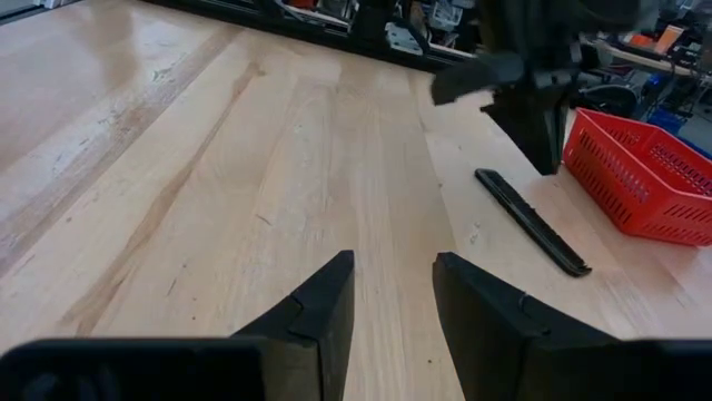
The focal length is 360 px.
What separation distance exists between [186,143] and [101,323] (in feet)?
0.493

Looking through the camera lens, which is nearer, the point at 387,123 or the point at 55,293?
the point at 55,293

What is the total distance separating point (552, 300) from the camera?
235 mm

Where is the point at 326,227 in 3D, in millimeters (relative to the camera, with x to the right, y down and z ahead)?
(-22, 15, 236)

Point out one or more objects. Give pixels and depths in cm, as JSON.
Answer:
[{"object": "flat black strip-like toiletry", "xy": [532, 221], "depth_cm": 29.1}]

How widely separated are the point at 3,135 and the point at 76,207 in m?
0.087

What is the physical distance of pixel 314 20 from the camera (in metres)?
0.532

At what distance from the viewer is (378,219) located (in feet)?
0.837

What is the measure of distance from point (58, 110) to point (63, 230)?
0.423ft

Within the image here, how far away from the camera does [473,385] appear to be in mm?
79

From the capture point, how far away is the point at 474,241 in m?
0.262

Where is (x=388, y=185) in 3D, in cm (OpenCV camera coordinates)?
(2.3, -1.5, 29.1)

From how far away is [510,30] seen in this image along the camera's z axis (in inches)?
9.83

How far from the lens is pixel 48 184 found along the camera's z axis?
20.7 centimetres

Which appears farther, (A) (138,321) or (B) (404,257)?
(B) (404,257)

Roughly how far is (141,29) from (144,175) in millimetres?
282

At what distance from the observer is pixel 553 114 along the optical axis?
0.877ft

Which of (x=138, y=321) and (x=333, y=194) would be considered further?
(x=333, y=194)
